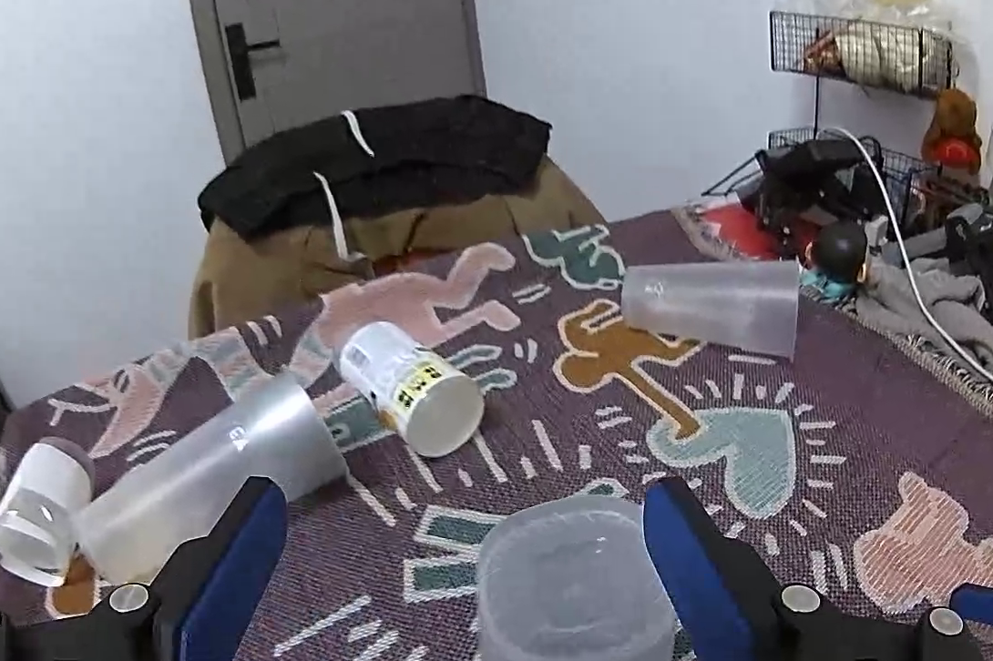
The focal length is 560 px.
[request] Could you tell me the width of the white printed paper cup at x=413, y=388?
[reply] ~5.9 centimeters
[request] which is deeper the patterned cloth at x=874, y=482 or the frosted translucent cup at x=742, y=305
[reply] the frosted translucent cup
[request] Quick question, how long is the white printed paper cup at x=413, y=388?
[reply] ~11.9 centimeters
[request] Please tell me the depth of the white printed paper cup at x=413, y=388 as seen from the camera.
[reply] ~36.5 centimeters
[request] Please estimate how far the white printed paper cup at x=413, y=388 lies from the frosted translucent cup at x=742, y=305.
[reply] ~26.5 centimeters
